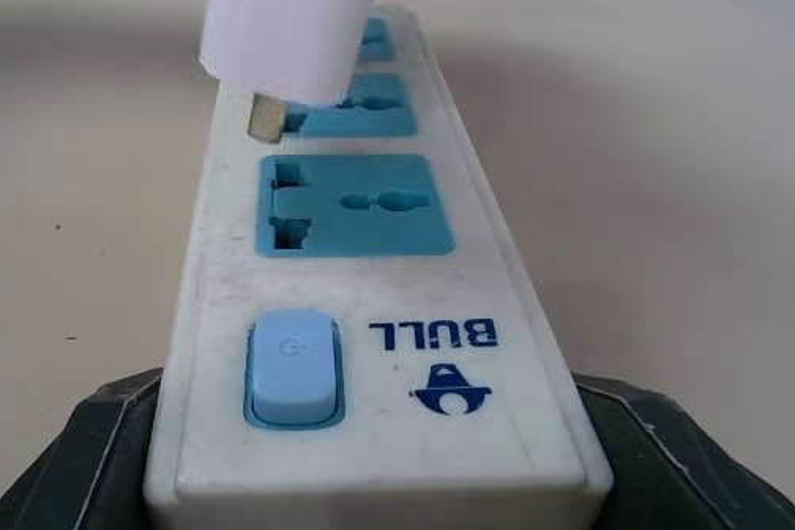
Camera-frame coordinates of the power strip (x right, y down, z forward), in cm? (0.7, 1.2, 7.4)
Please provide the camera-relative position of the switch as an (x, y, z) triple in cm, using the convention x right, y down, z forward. (-0.2, 0.6, 7.5)
